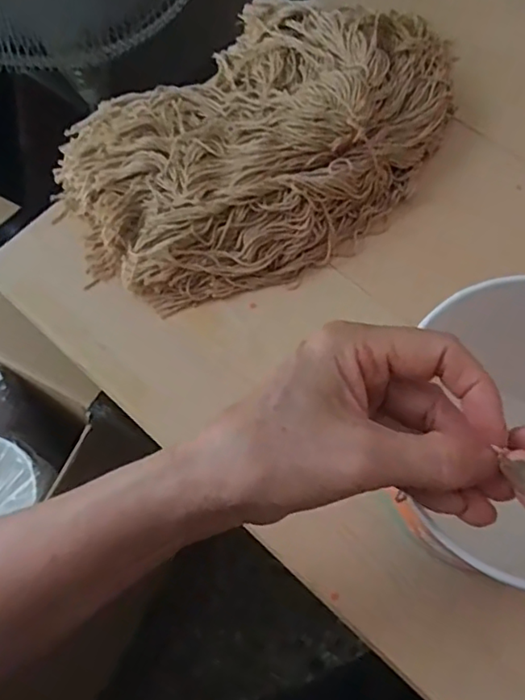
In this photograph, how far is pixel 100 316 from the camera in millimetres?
481

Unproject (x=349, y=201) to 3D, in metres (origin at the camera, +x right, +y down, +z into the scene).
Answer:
(0.071, -0.122, 0.489)

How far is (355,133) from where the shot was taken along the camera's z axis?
45.8cm

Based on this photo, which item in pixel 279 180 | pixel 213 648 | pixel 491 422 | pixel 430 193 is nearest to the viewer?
pixel 491 422

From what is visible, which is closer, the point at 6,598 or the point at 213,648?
the point at 6,598

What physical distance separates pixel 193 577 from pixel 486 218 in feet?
2.695

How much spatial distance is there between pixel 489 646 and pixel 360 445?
233mm

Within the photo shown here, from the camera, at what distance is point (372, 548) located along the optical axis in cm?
40.5

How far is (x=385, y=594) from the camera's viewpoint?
1.304 ft

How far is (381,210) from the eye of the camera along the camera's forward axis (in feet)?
1.637

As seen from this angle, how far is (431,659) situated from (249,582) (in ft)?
2.367

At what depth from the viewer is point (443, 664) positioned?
37.6 centimetres

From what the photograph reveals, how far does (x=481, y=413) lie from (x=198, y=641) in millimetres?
942

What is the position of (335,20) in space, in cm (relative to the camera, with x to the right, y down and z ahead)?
(6.1, -27.6, 50.2)

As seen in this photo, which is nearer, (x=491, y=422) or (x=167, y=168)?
(x=491, y=422)

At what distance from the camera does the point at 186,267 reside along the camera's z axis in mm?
461

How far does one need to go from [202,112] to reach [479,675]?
1.540ft

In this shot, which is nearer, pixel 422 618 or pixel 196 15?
pixel 422 618

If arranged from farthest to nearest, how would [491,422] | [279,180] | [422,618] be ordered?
1. [279,180]
2. [422,618]
3. [491,422]

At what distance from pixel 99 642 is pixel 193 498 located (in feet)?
2.032

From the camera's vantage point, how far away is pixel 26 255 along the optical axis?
0.506 m

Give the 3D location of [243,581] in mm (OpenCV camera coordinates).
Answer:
(-33, 410, 1058)

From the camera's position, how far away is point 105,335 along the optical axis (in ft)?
1.575
